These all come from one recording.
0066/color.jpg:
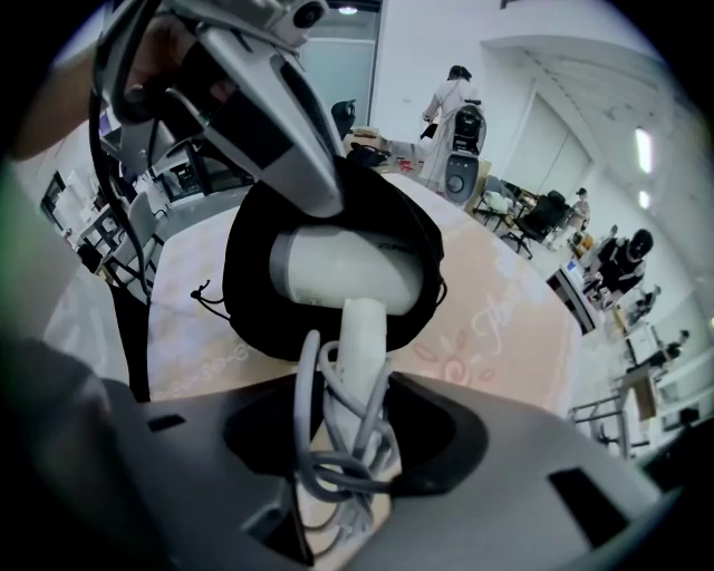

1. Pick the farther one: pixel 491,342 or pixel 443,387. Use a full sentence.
Seen from the camera, of pixel 491,342 and pixel 443,387 the further one is pixel 491,342.
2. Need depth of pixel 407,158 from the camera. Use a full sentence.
The z-distance from the camera to pixel 407,158 is 1.582 metres.
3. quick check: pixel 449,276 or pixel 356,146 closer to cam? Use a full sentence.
Of pixel 449,276 and pixel 356,146, the one in front from the camera's view is pixel 449,276.
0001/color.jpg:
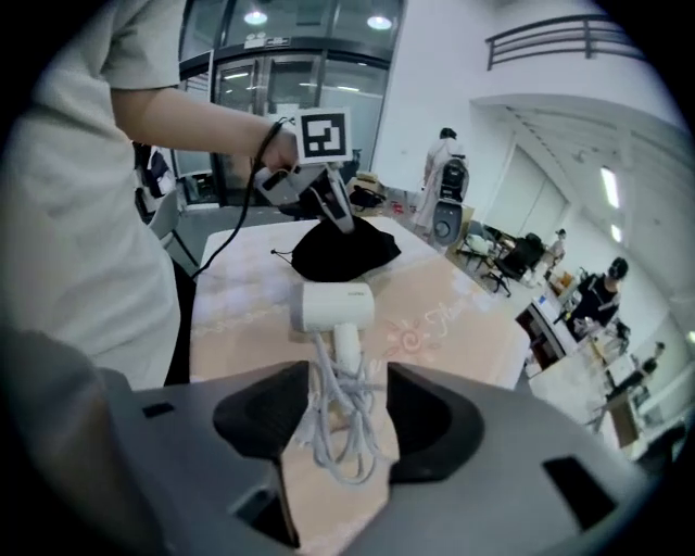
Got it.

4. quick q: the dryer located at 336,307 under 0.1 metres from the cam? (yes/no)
No.
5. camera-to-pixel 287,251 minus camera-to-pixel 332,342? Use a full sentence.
Pixel 287,251 sits deeper in the scene than pixel 332,342, by 0.154 metres.
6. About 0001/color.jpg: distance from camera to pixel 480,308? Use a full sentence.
The camera is separated from pixel 480,308 by 0.362 metres.
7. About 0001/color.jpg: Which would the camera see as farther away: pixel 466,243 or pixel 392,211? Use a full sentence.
Between pixel 466,243 and pixel 392,211, the object deeper in the scene is pixel 466,243.
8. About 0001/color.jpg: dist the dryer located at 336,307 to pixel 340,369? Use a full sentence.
The straight-line distance between the dryer located at 336,307 and pixel 340,369 is 0.084 metres.
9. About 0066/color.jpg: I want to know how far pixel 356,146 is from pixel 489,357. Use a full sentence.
The estimated distance from pixel 489,357 to pixel 356,146 is 1.864 metres.
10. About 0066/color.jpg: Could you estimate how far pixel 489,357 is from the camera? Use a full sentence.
Pixel 489,357 lies at roughly 0.175 metres from the camera.
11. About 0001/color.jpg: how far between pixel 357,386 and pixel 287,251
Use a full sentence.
Between pixel 357,386 and pixel 287,251, the distance is 0.340 metres.
